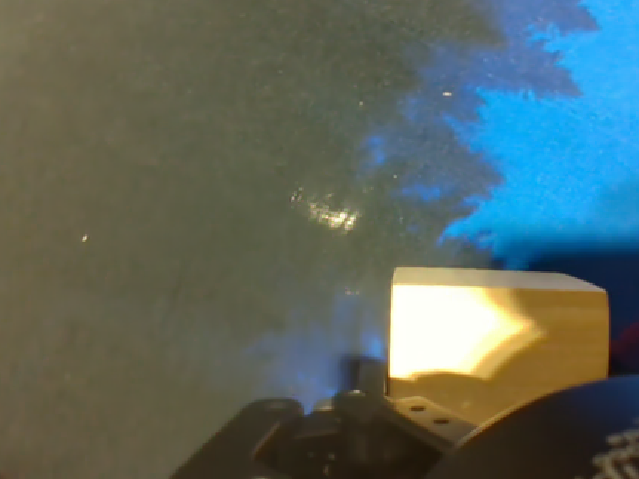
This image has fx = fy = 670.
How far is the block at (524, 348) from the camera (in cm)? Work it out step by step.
Actual size ≈ 5.8 cm
Edge pixels: (391, 342), (608, 352)
Apparent size = √((608 − 391)² + (352 − 342)²) = 217 px
Depth = focal length × actual size ÷ apparent size = 670 × 5.8 ÷ 217 = 17.9 cm
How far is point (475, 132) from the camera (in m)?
0.246
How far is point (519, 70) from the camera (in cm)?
24.5
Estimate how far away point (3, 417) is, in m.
0.259
